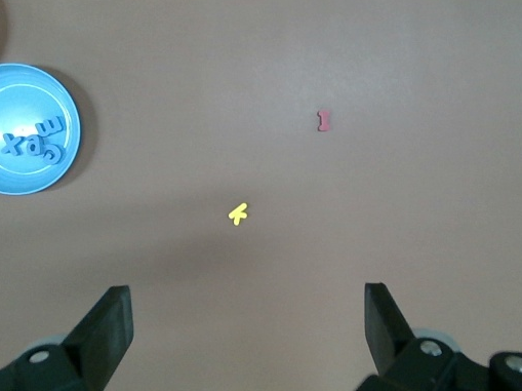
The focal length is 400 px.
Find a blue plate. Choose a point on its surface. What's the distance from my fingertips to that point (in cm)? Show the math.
Where the fingertips would meet: pixel (248, 291), depth ~ 16.4 cm
Blue plate: pixel (13, 128), depth ~ 61.2 cm
Forward = object depth - fingertip depth = 61.2 - 16.4 = 44.8 cm
Right of the fingertips ~ -39.6 cm
Down from the fingertips ~ -8.7 cm
Total distance = sqrt(forward**2 + right**2 + down**2) = sqrt(44.8**2 + (-39.6)**2 + (-8.7)**2) = 60.4 cm
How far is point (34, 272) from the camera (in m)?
0.63
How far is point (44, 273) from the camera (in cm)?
62.9
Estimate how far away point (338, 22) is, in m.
0.62
